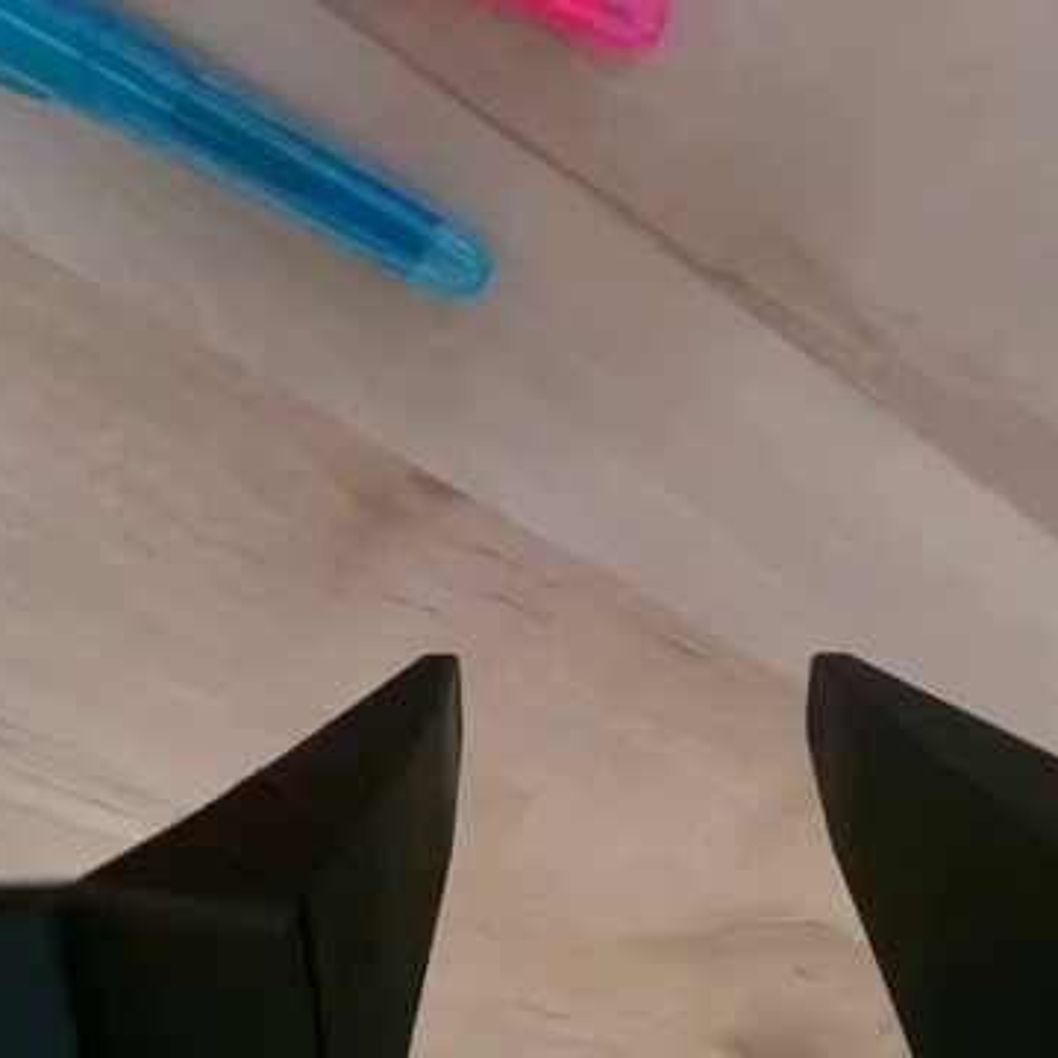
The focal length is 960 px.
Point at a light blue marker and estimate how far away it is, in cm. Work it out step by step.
Pixel: (183, 107)
Opposite edges: (156, 149), (199, 58)
Apparent size = √((199 - 156)² + (149 - 58)²) = 101 px
True size ≈ 1.2 cm
Depth = focal length × true size / apparent size = 960 × 1.2 / 101 = 11.4 cm
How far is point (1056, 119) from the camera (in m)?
0.12
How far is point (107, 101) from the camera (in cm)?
10.8
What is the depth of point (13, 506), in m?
0.14
